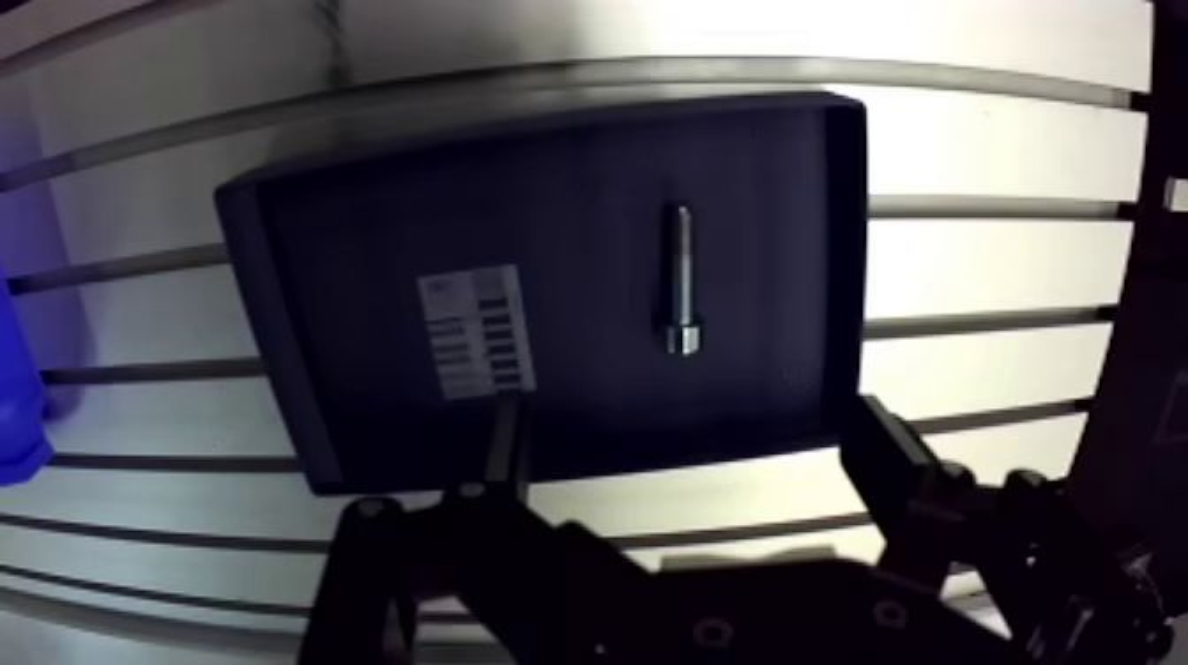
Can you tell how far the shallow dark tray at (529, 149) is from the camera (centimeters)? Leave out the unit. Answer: 22
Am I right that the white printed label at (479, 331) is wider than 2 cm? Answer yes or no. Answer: yes
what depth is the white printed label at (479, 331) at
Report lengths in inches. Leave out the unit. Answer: 10
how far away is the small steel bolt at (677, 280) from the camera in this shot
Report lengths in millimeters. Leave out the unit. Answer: 226
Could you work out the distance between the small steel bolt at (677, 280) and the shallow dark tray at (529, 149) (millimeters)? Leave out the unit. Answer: 66
